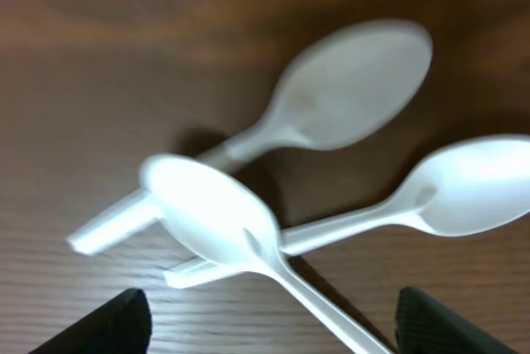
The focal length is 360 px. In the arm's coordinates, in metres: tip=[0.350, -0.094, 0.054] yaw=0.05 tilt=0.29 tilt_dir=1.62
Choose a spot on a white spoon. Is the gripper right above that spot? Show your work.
White spoon: pixel (218, 219)
Spot straight below the gripper: (266, 243)
Gap right in the image ≈ -0.020 m
Gap up in the image ≈ 0.012 m
Image right, in the arm's axes = (cos(yaw), sin(yaw)) = (cos(0.05), sin(0.05)) = (0.999, 0.050)
Image up, in the arm's axes = (-sin(yaw), cos(yaw)) = (-0.050, 0.999)
Move = gap right × image right + gap up × image up = -0.020 × (0.999, 0.050) + 0.012 × (-0.050, 0.999) = (-0.021, 0.011) m
New position = tip + move = (0.350, -0.094) + (-0.021, 0.011) = (0.329, -0.083) m
Distance to move = √((-0.021)² + 0.011²) = 0.024 m
Lined up (within 0.02 m)? 0.024 ≥ 0.02, so no
